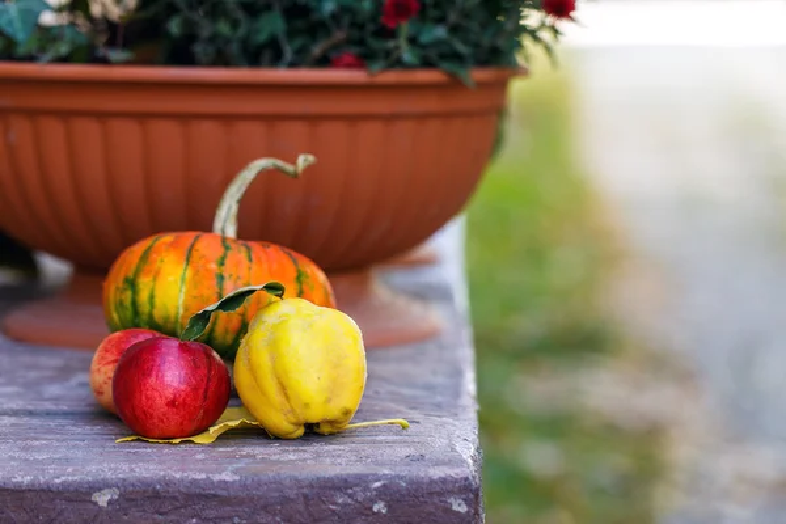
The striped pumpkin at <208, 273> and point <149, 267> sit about 0.04 metres from each other.
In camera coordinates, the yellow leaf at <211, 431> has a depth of 1.11 metres.
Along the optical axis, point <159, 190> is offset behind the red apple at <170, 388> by 0.26 metres.
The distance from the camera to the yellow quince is 1.08 metres.
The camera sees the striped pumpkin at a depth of 1.21 metres.
